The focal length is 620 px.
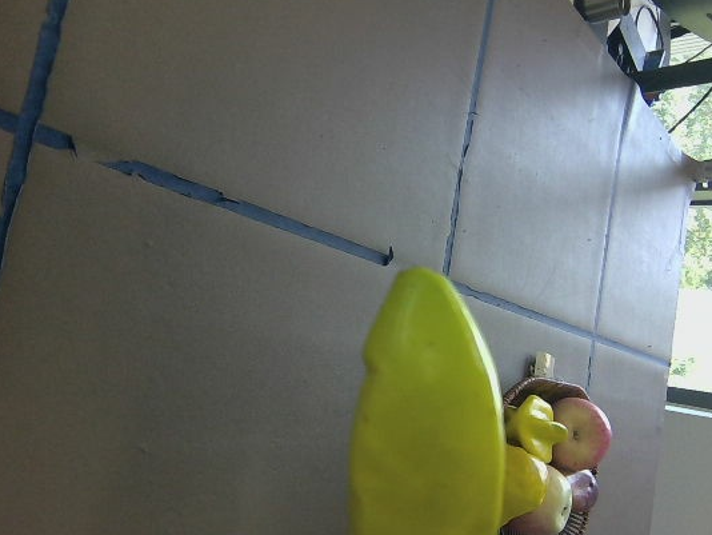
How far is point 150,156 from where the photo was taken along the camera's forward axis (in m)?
0.37

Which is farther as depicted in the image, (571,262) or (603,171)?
(603,171)

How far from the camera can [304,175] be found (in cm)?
46.8

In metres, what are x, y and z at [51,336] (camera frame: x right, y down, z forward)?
(-0.165, 0.038, 0.334)

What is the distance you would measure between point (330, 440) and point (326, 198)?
7.68 inches

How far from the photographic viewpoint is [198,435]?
1.331ft

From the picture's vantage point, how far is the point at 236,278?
0.42m

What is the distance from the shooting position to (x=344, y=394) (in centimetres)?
51.0

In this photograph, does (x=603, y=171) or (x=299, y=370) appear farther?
(x=603, y=171)

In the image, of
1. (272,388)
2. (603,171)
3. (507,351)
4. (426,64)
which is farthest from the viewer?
(603,171)

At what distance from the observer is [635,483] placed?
42.39 inches

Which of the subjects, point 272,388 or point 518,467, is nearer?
point 272,388

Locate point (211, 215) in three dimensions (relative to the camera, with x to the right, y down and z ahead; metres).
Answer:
(-0.095, -0.034, 0.407)

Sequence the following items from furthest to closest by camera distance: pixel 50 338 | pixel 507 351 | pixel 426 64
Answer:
pixel 507 351 > pixel 426 64 > pixel 50 338

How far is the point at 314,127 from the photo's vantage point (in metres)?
0.47

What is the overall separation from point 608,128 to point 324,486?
68.6 centimetres

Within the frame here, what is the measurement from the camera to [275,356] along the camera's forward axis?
1.484 feet

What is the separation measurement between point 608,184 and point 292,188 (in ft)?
2.06

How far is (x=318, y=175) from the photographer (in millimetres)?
478

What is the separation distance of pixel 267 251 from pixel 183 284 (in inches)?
2.82

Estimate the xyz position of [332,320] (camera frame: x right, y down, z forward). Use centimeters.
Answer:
(-1.9, 4.3, 49.6)

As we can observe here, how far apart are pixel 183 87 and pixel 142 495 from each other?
25.4 cm

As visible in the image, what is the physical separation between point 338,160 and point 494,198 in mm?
245
